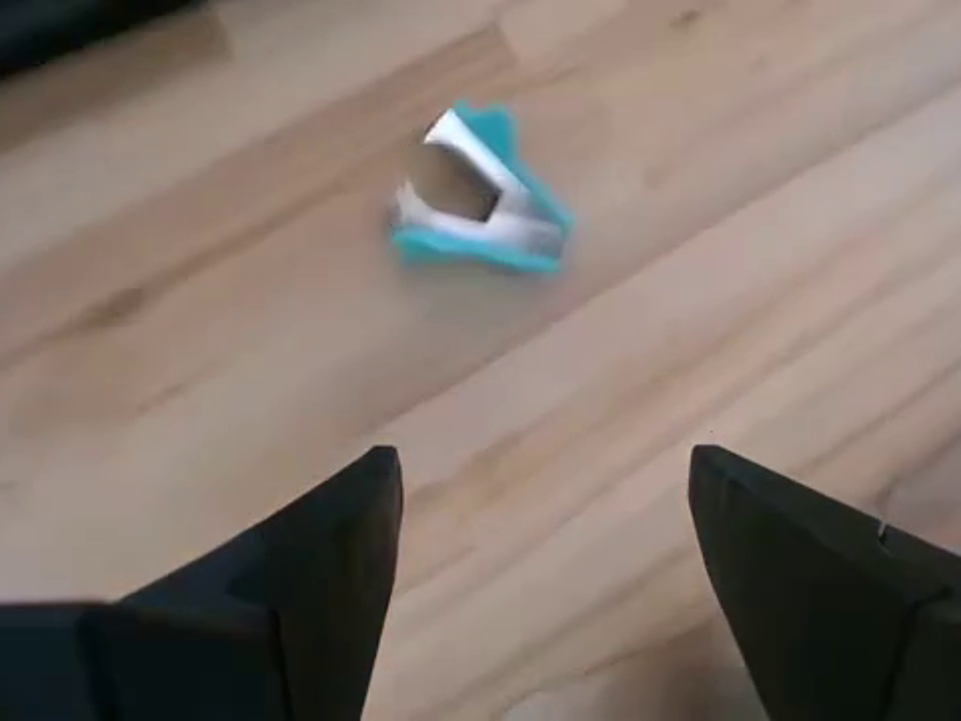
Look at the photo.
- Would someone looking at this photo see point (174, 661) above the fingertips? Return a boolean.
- false
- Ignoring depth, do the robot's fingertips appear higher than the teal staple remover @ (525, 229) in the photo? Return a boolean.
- false
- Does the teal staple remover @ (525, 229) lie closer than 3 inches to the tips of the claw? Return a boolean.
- false
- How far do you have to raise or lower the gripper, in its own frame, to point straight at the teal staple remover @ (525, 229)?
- 1.1 inches up
